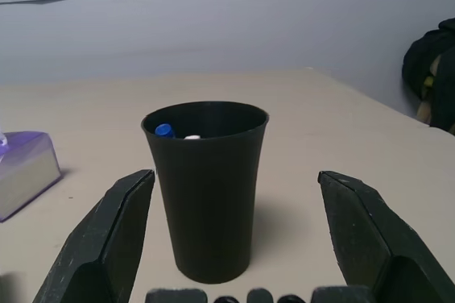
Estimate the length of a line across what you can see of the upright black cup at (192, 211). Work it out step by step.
True size ≈ 13.1 cm
Opposite edges: (184, 275), (207, 102)
Size in the image = √((207 - 184)² + (275 - 102)²) = 175 px
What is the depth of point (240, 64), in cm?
136.3
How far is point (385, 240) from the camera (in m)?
0.081
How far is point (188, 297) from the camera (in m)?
0.061
